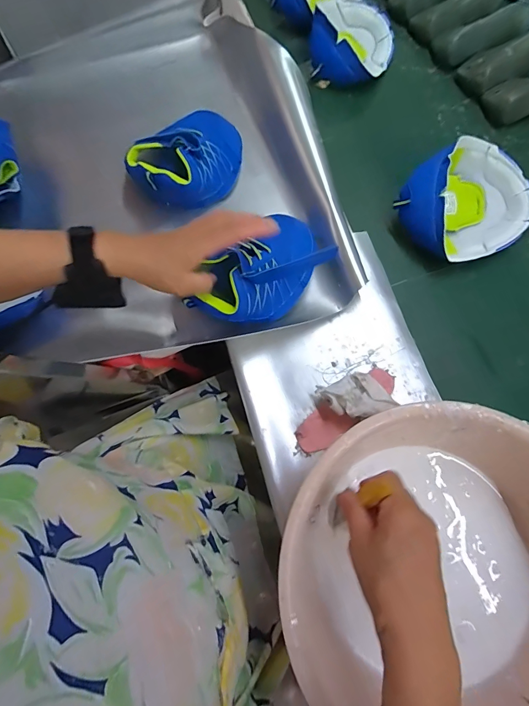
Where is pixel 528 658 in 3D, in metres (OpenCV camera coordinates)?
(0.269, 0.309, 0.368)

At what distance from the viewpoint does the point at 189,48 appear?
2.330 ft

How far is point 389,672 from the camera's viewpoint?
0.245 m

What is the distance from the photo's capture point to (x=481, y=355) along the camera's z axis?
20.67 inches

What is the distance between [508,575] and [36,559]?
1.514 feet

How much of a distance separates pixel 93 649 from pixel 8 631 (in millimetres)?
48

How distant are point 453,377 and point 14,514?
51.3 cm

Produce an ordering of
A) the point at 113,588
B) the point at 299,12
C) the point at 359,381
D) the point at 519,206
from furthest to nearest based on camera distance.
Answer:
the point at 299,12
the point at 519,206
the point at 359,381
the point at 113,588

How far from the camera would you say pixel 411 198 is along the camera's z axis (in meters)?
0.537

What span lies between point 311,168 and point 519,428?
43.2cm

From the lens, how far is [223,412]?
545mm

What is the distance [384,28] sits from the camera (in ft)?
2.356

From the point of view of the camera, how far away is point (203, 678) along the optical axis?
26.8cm

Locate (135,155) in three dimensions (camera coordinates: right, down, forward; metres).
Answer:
(-0.185, -0.291, 0.551)

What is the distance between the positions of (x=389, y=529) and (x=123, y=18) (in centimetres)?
89.1

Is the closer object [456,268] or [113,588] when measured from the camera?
[113,588]

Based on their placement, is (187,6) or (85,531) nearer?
(85,531)

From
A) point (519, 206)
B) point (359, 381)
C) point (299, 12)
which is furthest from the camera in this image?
point (299, 12)

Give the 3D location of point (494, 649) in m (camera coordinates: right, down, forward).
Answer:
(0.245, 0.312, 0.386)

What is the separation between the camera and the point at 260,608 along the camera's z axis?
466mm

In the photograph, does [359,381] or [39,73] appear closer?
[359,381]

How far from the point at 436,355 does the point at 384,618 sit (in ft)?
1.220

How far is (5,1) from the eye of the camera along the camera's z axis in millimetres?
620
